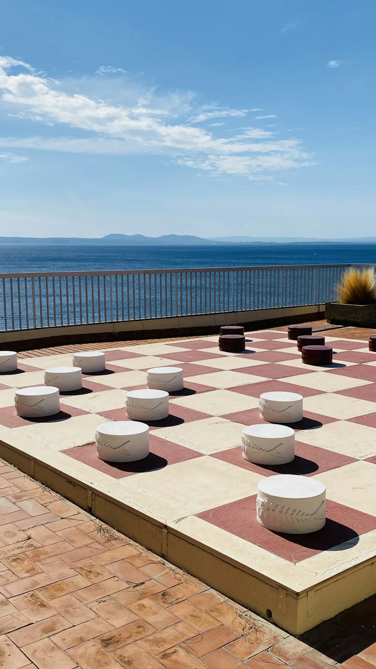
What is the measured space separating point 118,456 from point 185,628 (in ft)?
7.17

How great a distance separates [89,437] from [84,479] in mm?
1209

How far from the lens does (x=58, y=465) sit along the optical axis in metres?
5.25

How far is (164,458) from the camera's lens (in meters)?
5.48

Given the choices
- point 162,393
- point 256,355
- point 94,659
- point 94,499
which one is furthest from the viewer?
point 256,355

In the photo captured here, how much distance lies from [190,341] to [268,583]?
9.41 meters

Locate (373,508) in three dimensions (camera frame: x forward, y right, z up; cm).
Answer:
(431, 130, -122)

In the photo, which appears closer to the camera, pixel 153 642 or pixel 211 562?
pixel 153 642

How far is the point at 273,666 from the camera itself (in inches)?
116

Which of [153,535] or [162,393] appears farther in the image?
[162,393]

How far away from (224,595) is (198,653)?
1.94 ft

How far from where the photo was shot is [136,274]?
1313 cm

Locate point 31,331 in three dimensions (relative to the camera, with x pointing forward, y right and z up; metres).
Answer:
(12.18, -3.01, 0.06)

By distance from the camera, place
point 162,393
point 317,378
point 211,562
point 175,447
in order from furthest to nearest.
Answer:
point 317,378 > point 162,393 > point 175,447 > point 211,562

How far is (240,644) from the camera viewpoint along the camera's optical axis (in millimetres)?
3123

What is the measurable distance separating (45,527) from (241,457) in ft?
5.90

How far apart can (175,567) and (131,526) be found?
1.75 feet

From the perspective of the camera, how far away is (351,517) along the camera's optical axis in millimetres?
4184

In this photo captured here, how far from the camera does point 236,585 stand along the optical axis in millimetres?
3564

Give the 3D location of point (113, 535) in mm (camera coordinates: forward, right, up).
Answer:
(4404, -525, -1418)

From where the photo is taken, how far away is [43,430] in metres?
6.33

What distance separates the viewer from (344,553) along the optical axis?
3.65m

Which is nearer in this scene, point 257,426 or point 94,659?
point 94,659
